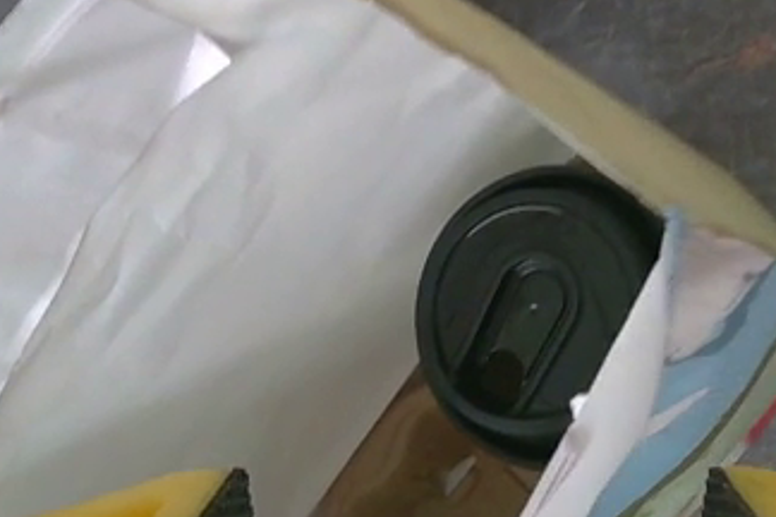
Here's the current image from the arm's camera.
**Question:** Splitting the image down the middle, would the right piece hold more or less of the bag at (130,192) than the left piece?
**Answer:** less

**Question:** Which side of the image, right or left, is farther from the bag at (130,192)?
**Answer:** right

